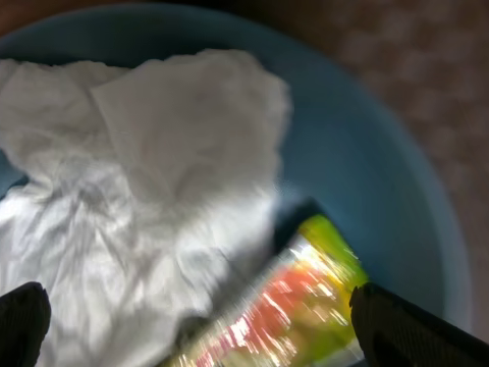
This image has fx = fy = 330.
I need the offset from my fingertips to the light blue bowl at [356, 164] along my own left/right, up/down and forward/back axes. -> 5.4 centimetres right, 2.9 centimetres up, 3.3 centimetres forward.
